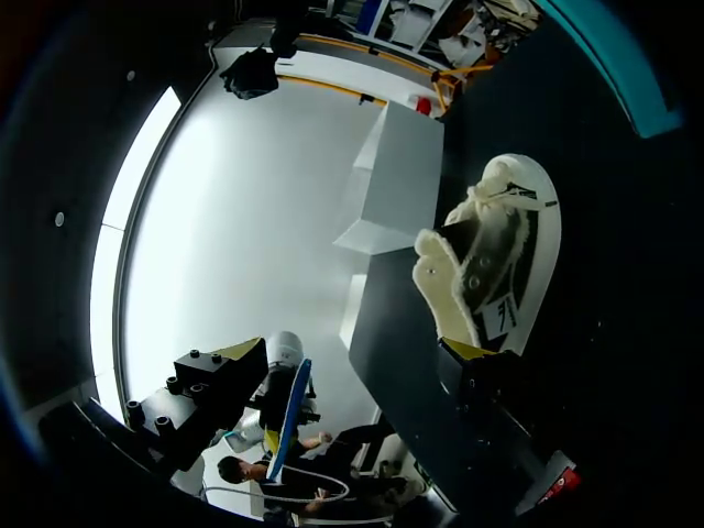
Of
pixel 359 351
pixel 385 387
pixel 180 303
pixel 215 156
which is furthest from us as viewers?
pixel 215 156

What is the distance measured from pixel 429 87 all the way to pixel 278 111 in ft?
4.443

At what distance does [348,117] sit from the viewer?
1596 millimetres

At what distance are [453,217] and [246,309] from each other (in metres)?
1.527

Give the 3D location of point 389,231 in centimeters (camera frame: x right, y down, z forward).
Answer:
(7.0, -5.3, 42.0)

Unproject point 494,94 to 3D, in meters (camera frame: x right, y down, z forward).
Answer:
(0.245, -0.285, 0.264)

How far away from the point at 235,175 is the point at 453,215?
1.684m

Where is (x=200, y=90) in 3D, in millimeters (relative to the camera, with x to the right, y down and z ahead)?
(-1507, -1694, 1469)

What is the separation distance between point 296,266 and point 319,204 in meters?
0.459

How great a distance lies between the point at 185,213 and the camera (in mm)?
1391

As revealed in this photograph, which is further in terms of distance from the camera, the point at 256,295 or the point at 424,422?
the point at 256,295

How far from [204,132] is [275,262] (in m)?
1.331

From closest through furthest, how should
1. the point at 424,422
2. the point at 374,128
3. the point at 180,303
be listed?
1. the point at 424,422
2. the point at 374,128
3. the point at 180,303

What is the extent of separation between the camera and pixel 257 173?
4.920 feet

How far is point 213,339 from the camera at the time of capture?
1379 millimetres

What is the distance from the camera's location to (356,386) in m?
1.624

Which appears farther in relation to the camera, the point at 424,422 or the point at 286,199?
the point at 286,199

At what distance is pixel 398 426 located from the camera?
32.7 centimetres

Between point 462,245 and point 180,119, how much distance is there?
8.108 feet

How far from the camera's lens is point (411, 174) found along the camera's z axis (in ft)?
1.353

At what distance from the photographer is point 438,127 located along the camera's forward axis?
437mm

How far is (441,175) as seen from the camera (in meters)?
0.425

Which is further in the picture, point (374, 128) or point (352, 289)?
point (352, 289)
